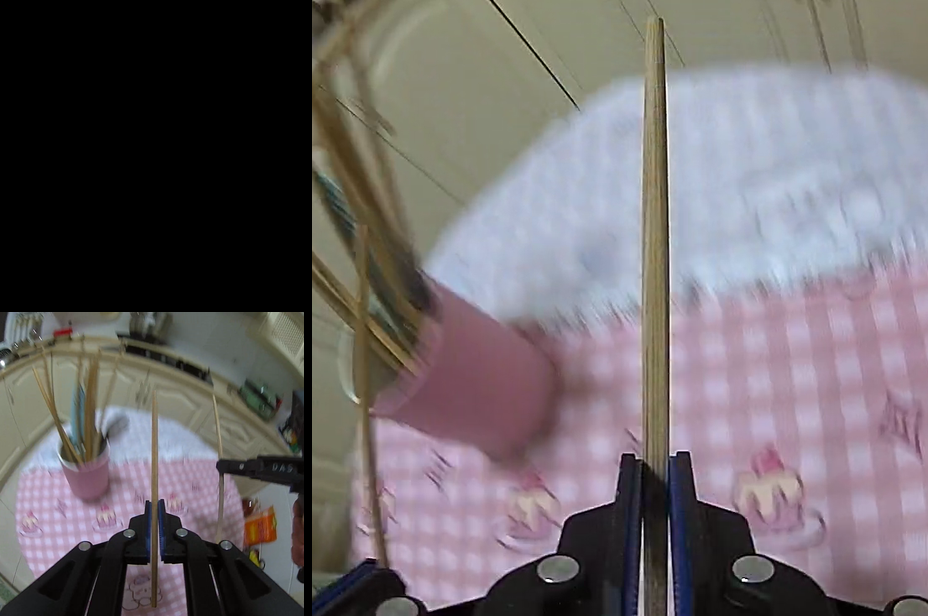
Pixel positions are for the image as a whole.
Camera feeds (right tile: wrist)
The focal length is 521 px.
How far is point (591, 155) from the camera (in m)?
0.389
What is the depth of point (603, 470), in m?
0.293
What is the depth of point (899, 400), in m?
0.238
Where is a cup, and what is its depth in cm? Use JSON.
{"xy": [474, 393], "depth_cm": 26.7}
